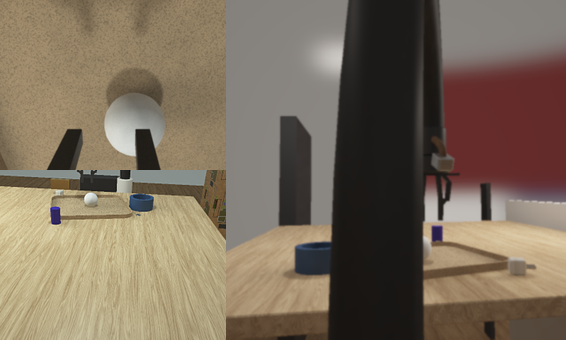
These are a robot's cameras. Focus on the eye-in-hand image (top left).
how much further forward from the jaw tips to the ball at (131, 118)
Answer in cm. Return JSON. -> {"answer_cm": 4.2}
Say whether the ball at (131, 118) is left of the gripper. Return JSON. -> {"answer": false}
